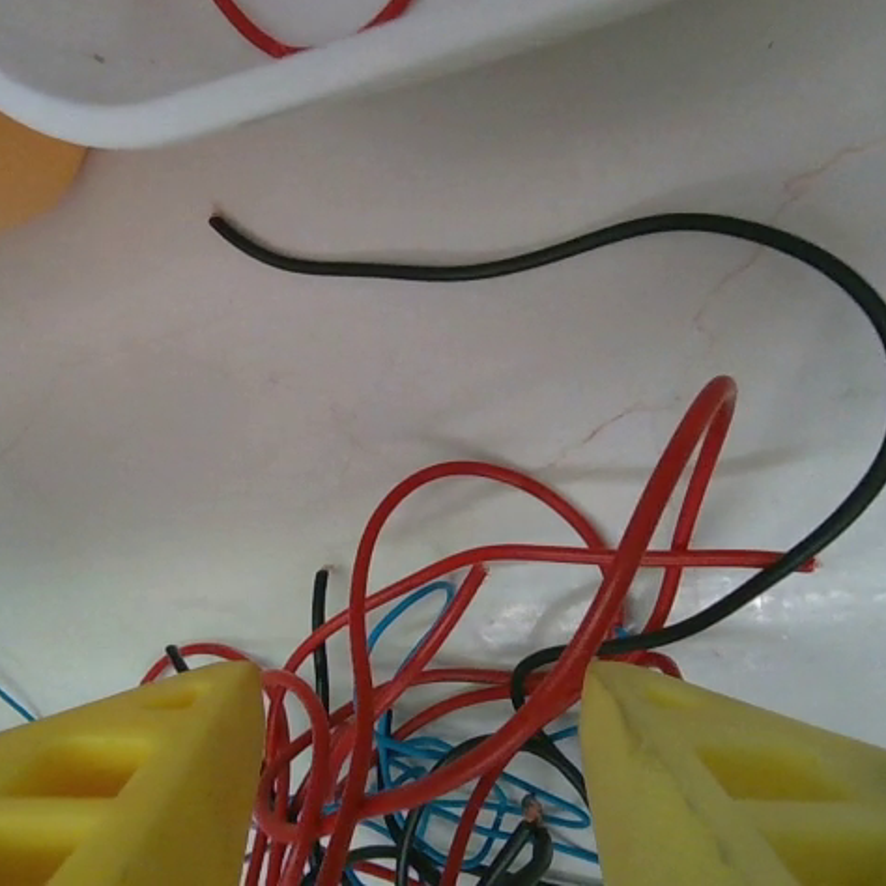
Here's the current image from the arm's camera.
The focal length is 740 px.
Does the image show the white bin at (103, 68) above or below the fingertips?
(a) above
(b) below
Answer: (a)
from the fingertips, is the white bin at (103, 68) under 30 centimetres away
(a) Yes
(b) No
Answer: (a)
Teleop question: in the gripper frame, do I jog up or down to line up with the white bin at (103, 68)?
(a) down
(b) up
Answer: (b)
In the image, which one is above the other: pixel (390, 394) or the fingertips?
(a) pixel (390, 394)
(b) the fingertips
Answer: (a)
